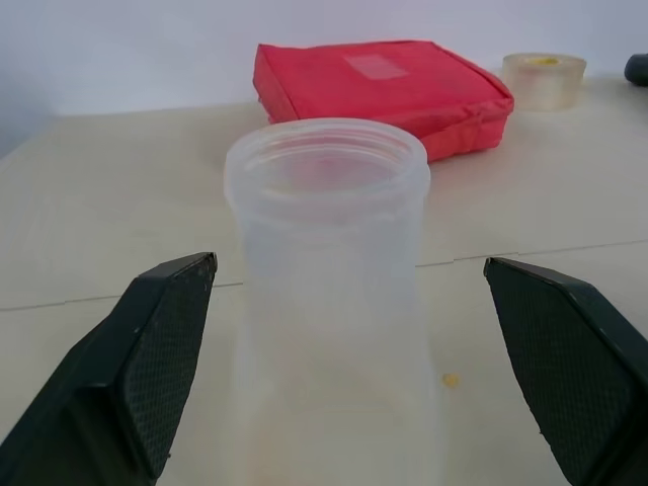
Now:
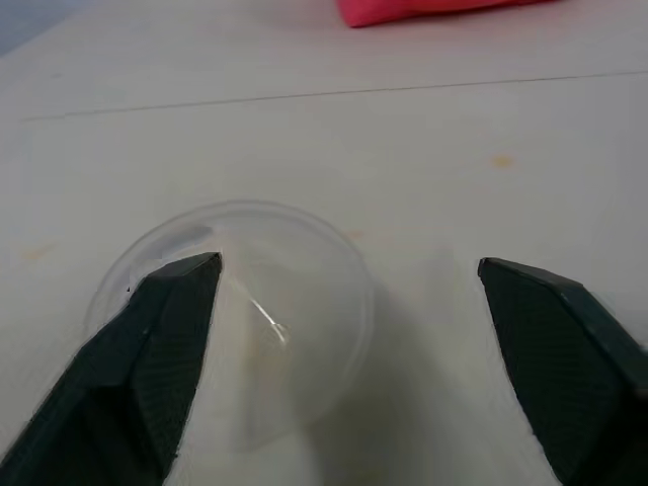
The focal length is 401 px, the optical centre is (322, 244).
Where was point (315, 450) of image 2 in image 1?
out of view
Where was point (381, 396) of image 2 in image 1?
out of view
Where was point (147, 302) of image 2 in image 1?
on the gripper
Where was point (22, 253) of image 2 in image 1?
out of view
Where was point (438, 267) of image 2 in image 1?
out of view
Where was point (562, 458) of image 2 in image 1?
on the gripper
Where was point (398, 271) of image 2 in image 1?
out of view
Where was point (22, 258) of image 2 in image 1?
out of view
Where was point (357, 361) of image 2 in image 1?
out of view
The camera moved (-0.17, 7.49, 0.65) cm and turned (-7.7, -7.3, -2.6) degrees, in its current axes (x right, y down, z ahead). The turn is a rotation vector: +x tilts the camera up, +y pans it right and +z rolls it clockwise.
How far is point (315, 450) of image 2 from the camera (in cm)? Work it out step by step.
Match in image 1: out of view, so can't triangulate
Depth by eye: about 10.5 cm
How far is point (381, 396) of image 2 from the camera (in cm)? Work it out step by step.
Match in image 1: out of view, so can't triangulate
Depth by eye: about 11.5 cm
